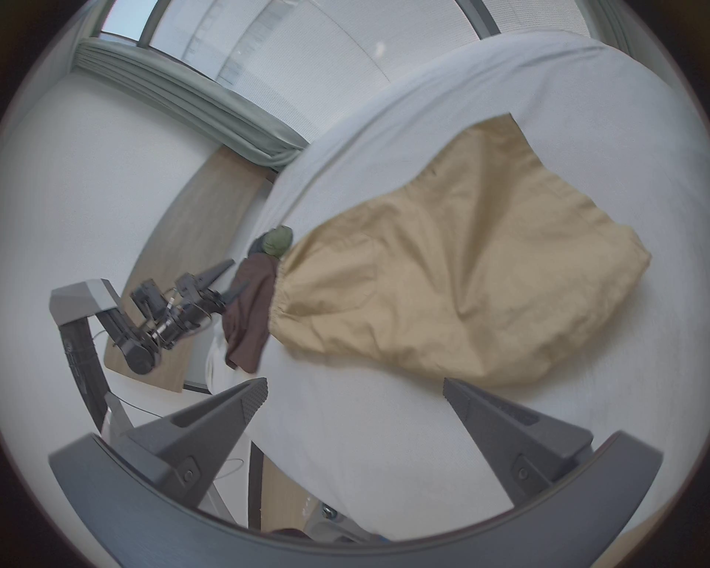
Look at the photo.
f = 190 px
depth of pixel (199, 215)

825 mm

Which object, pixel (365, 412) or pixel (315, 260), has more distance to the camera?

pixel (315, 260)

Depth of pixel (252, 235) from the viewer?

934 mm

